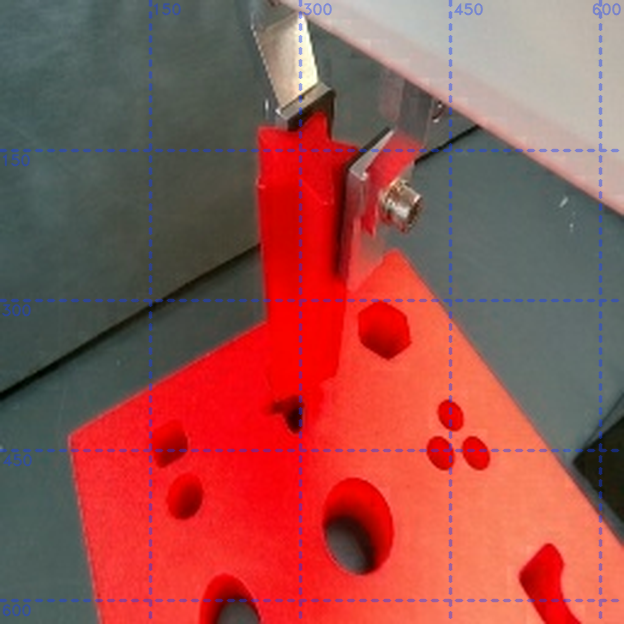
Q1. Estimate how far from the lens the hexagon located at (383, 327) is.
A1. 0.264 m

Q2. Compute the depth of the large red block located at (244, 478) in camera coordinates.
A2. 0.196 m

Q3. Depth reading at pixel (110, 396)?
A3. 0.267 m

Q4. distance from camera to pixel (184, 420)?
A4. 0.209 m

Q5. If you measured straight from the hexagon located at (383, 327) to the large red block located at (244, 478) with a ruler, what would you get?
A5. 0.123 m

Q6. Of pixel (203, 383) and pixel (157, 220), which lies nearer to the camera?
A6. Pixel (203, 383)

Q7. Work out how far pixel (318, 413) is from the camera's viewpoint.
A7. 0.215 m

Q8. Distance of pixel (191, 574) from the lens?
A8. 0.174 m

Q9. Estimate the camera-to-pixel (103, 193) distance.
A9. 0.272 m

